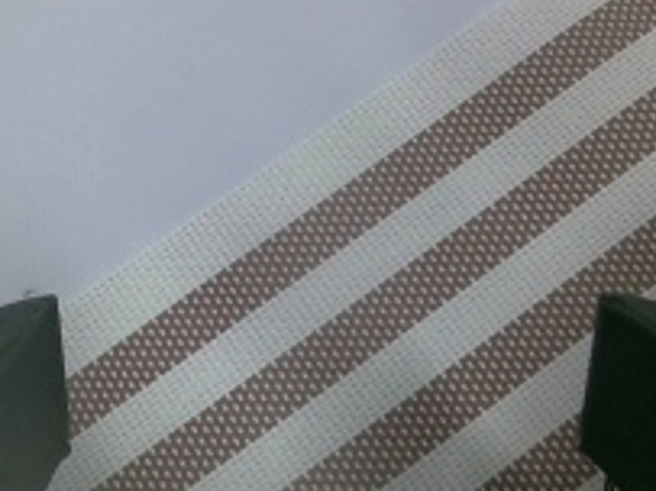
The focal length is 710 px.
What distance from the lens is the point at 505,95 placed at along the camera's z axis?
16.7 cm

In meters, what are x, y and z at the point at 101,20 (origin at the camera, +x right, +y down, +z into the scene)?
(-0.056, -0.055, 0.171)

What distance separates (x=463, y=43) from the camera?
0.557 feet

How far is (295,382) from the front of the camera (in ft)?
0.485

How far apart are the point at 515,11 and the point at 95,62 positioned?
0.100m

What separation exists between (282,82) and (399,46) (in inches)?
1.13

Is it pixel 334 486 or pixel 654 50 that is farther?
pixel 654 50

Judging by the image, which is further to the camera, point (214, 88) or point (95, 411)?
point (214, 88)

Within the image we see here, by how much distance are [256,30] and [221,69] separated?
1.3cm

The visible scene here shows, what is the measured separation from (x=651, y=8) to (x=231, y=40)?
0.323ft

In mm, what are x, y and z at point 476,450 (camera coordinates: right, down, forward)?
(30, 42, 145)

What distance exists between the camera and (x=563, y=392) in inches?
5.87

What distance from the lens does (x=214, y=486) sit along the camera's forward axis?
0.142m

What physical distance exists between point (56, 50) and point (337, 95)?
0.069 m

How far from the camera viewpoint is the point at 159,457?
0.143 meters

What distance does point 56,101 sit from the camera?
165 mm

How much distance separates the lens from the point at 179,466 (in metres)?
0.142

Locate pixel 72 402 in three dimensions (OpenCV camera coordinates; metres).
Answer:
(-0.055, 0.034, 0.145)

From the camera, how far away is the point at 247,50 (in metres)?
0.169

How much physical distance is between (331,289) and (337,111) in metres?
0.042
